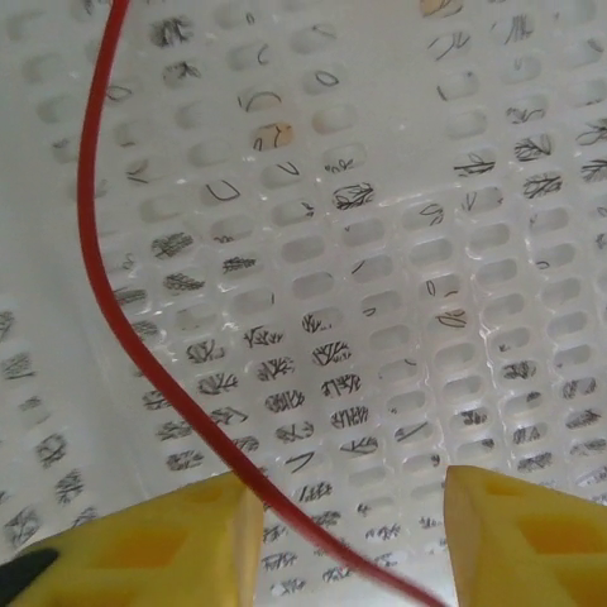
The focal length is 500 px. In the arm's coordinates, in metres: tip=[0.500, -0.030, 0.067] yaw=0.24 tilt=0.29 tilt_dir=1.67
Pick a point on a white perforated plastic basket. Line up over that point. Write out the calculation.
White perforated plastic basket: at (404, 226)
Where the gripper would land: (344, 408)
Error right in the picture ~ 0.016 m
Error up in the picture ~ 0.049 m
Picture right, in the arm's axes = (cos(yaw), sin(yaw)) = (cos(0.24), sin(0.24)) = (0.971, 0.238)
Picture up, in the arm's axes = (-sin(yaw), cos(yaw)) = (-0.238, 0.971)
Move = error right * picture right + error up * picture up = 0.016 * (0.971, 0.238) + 0.049 * (-0.238, 0.971) = (0.004, 0.051) m
Goal = tip + move = (0.500, -0.030) + (0.004, 0.051) = (0.504, 0.021) m
Distance to move = sqrt(0.004**2 + 0.051**2) = 0.051 m
Lined up to begin with (within 0.02 m)? 0.051 >= 0.02, so no
